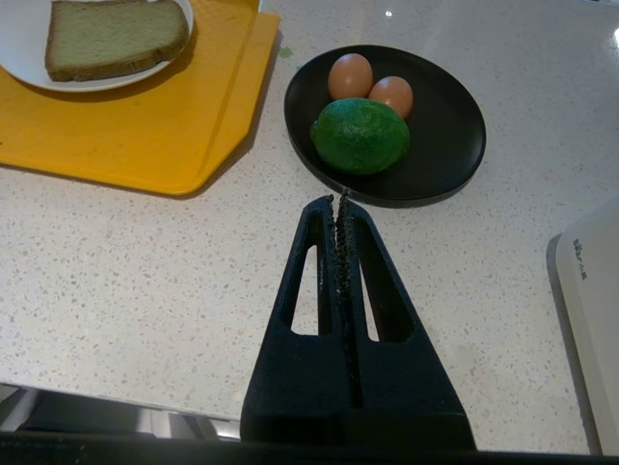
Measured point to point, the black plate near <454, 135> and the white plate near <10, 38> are 45.4cm apart.
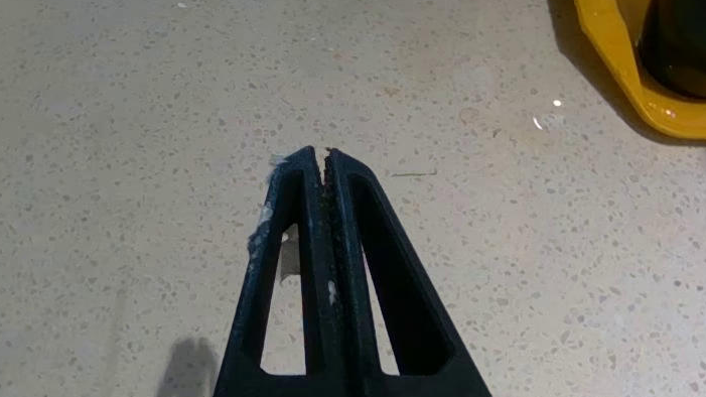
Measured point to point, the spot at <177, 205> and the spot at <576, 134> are 23.4cm apart.
